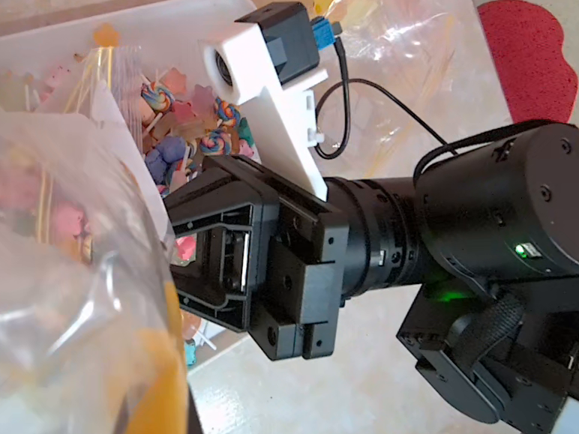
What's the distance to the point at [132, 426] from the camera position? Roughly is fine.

around 81 millimeters

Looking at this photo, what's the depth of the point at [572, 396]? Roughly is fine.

around 288 millimeters

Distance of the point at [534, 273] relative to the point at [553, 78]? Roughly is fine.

around 570 millimeters

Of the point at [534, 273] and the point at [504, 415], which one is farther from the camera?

the point at [504, 415]

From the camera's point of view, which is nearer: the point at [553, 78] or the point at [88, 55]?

the point at [88, 55]

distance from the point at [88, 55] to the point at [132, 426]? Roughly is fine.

around 338 millimeters

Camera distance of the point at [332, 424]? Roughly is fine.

around 506 millimeters

